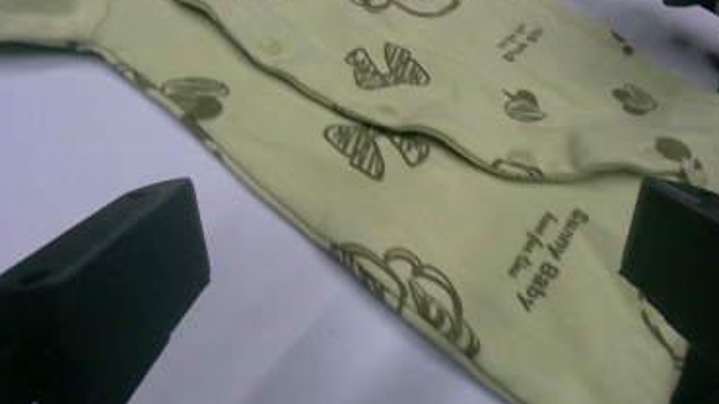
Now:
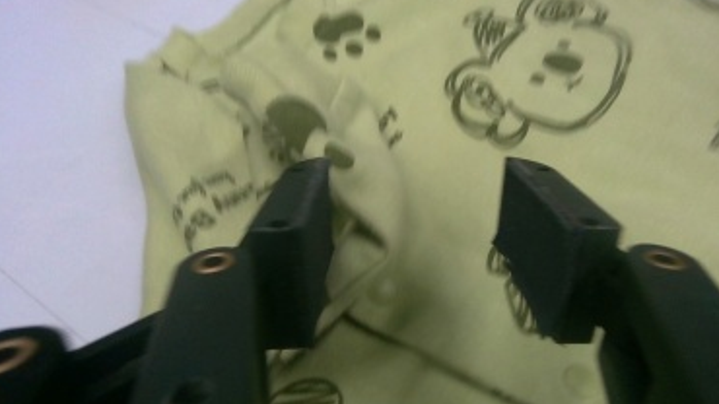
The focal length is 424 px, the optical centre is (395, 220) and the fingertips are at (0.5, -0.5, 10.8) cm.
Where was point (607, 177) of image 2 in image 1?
[434, 41]
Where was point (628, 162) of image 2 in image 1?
[449, 38]
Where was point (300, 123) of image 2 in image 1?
out of view
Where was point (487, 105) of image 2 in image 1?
out of view
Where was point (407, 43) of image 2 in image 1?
out of view
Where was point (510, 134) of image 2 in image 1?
[377, 5]
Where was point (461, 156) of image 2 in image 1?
[344, 8]
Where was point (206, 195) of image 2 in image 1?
out of view
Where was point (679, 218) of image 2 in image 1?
[469, 68]
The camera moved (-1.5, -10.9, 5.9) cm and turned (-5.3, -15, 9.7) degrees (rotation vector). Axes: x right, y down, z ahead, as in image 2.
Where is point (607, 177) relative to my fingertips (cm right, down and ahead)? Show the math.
Same point in image 1: (434, 41)
Lens distortion: small
Corrected for the turn = (434, 41) rotated by (5.3, 15, -9.7) degrees = (517, -33)
Shift in y = -33 - 177 = -210 px
Pixels from centre = -33 - 220 = -253 px
Depth = (focal length × move down - pixels from centre × move ahead) / shift = (424 × (-10.9) - (-253) × 5.9) / (-210) = (-4621.6 - (-1492.7)) / (-210) = -3128.9 / (-210) = 14.9 cm
Right of the camera = (x - centre x) × depth / focal length = (607 - 395) × 14.9 / 424 = 7.5 cm
Down from the camera = (y - centre y) × depth / focal length = (177 - 220) × 14.9 / 424 = -1.5 cm
From the fingertips = (right, down, depth) - fingertips = (7.5, -1.5, 14.9) - (0.5, -0.5, 10.8) = (7.0, -1.0, 4.1) cm
Would closing now pinch that exact spot? no
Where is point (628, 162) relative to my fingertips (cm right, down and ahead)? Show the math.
Same point in image 1: (449, 38)
Lens distortion: small
Corrected for the turn = (449, 38) rotated by (5.3, 15, -9.7) degrees = (534, -41)
Shift in y = -41 - 162 = -203 px
Pixels from centre = -41 - 220 = -261 px
Depth = (focal length × move down - pixels from centre × move ahead) / shift = (424 × (-10.9) - (-261) × 5.9) / (-203) = (-4621.6 - (-1539.9)) / (-203) = -3081.7 / (-203) = 15.2 cm
Right of the camera = (x - centre x) × depth / focal length = (628 - 395) × 15.2 / 424 = 8.4 cm
Down from the camera = (y - centre y) × depth / focal length = (162 - 220) × 15.2 / 424 = -2.1 cm
From the fingertips = (right, down, depth) - fingertips = (8.4, -2.1, 15.2) - (0.5, -0.5, 10.8) = (7.9, -1.6, 4.4) cm
Would closing now pinch that exact spot? no
